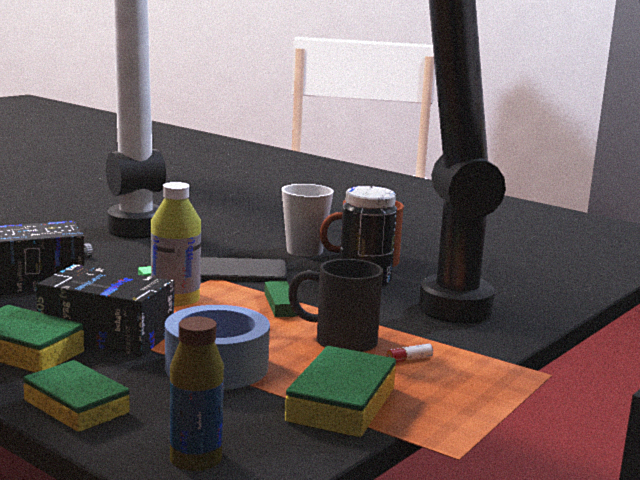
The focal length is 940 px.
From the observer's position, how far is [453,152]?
42.34 inches

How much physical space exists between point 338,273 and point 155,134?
1196 mm

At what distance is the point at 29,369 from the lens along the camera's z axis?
932 millimetres

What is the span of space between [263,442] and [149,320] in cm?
22.6

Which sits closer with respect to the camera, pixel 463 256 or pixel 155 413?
pixel 155 413

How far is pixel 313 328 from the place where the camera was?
107.5 centimetres

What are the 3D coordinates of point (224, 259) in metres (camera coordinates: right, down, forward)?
(-0.129, 0.026, 1.277)

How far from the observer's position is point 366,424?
845mm

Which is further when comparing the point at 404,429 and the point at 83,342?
the point at 83,342

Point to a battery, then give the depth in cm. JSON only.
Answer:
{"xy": [411, 352], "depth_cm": 99.5}

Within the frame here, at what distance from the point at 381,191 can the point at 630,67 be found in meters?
2.147

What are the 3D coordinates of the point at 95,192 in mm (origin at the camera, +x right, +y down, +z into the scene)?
(-385, -82, 1620)

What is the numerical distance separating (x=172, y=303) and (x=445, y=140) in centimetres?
35.9

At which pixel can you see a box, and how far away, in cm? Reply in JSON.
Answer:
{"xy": [110, 306], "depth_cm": 97.4}

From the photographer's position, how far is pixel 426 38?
3.880 m

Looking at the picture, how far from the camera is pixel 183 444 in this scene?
0.766 metres

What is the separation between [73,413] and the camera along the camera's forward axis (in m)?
0.820

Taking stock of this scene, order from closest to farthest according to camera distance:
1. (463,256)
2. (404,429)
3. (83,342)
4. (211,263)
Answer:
(404,429) < (83,342) < (463,256) < (211,263)

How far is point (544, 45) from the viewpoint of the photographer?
3834mm
